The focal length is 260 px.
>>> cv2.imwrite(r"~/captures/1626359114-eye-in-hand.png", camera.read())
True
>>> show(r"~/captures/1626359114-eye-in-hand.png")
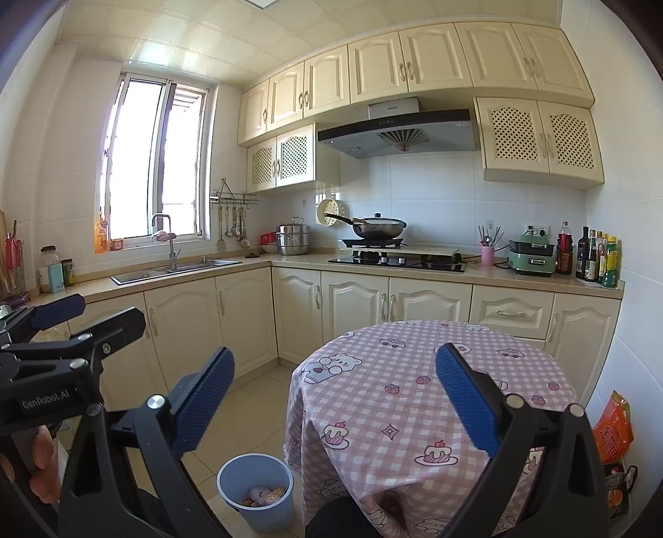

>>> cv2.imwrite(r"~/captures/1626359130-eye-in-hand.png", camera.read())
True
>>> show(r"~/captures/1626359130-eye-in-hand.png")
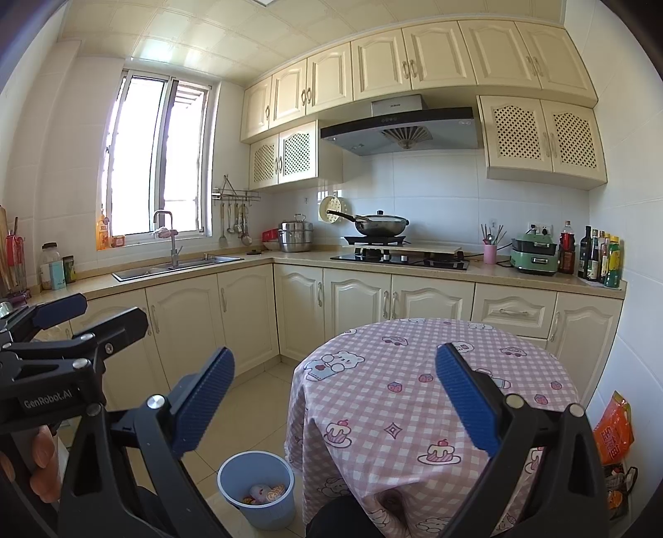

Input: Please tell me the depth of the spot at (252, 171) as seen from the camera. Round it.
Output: Maybe 2.0 m.
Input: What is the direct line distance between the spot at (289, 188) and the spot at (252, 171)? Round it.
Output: approx 0.4 m
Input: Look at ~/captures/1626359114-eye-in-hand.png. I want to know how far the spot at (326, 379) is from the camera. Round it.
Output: Around 0.5 m.
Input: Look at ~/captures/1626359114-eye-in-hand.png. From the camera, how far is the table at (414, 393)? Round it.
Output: Around 0.4 m.
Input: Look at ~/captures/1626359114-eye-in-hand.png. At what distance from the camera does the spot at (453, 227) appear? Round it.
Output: Depth: 1.5 m.
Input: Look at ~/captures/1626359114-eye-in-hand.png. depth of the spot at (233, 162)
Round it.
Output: Roughly 1.9 m.
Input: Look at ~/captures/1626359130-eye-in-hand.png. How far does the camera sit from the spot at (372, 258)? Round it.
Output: Roughly 1.5 m.
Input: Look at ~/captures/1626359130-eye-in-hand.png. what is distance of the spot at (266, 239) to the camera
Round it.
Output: I'd say 2.2 m.
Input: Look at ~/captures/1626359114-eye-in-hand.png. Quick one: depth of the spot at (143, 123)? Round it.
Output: The depth is 1.3 m.
